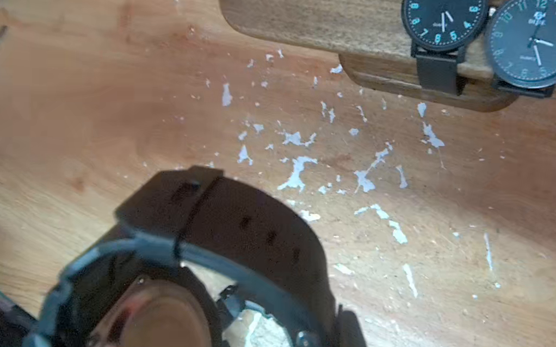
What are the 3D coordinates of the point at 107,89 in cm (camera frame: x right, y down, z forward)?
(-16.7, -8.2, 39.1)

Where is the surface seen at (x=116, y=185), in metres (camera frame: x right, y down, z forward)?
(-0.145, 0.007, 0.366)

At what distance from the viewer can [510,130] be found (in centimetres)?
21.6

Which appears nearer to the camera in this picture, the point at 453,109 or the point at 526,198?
the point at 526,198

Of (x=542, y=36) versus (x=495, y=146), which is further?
(x=495, y=146)

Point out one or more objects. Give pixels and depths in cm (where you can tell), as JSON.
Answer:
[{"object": "stand", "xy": [329, 4], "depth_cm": 19.4}, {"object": "chunky black watch", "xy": [183, 315]}]

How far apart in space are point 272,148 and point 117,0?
0.254 m

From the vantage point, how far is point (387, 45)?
0.588 feet

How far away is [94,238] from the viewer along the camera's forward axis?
1.211 feet

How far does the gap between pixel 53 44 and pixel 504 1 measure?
1.532 ft

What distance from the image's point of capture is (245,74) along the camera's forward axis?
1.042ft

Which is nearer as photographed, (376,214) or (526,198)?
(526,198)

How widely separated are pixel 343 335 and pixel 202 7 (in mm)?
333

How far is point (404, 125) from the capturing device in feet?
0.815

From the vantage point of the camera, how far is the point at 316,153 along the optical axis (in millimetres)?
278

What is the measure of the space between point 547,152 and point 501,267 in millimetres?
72

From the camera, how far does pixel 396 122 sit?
25.1 centimetres

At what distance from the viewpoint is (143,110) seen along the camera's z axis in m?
0.365
